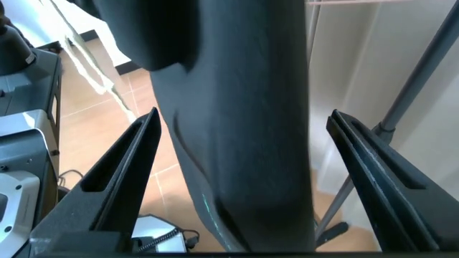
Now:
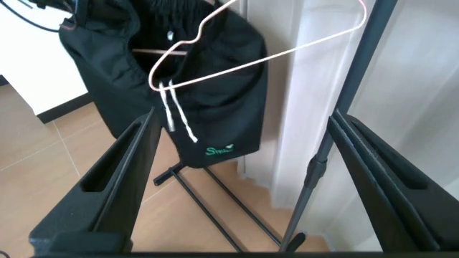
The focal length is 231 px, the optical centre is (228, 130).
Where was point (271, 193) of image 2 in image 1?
[319, 175]
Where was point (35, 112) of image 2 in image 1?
[114, 64]
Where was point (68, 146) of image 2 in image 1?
[136, 97]
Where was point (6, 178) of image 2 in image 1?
[87, 116]
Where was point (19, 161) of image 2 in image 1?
[98, 104]
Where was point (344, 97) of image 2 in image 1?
[440, 39]
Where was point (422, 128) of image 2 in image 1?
out of view
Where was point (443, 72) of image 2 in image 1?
out of view
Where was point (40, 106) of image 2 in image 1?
[118, 59]
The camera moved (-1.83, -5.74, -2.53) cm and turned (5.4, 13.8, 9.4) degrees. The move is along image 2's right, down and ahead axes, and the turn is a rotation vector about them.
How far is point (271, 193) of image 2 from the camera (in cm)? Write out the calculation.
Same point in image 1: (319, 175)
Lens distortion: small
With the camera's turn undone = (319, 175) rotated by (-5.4, -13.8, -9.4) degrees = (268, 184)
Shift in y = 184 − 193 = -9 px, too small to triangulate
Depth ≈ 130.1 cm
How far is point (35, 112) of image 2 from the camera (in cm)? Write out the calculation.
Same point in image 1: (114, 64)
Lens distortion: small
With the camera's turn undone = (114, 64) rotated by (-5.4, -13.8, -9.4) degrees = (28, 105)
Shift in x = 28 − 35 = -7 px, too small to triangulate
Depth ≈ 177.9 cm
